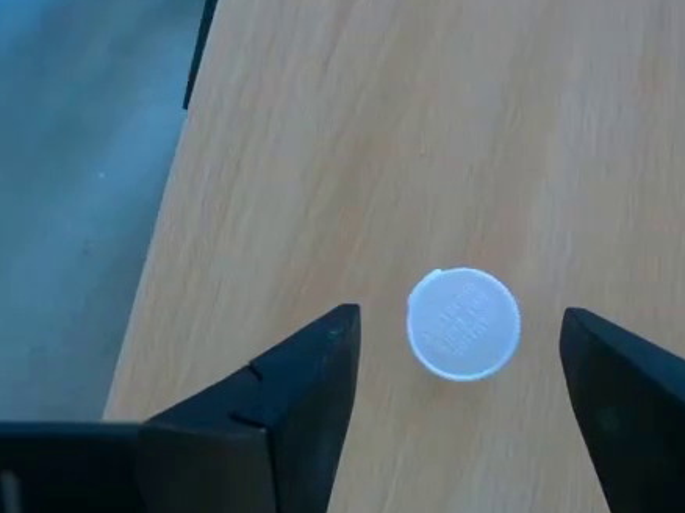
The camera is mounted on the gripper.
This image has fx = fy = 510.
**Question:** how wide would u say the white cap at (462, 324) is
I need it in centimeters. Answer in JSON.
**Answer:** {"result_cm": 2.6}

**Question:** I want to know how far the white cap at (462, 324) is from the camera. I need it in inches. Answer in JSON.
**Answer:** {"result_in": 4.7}

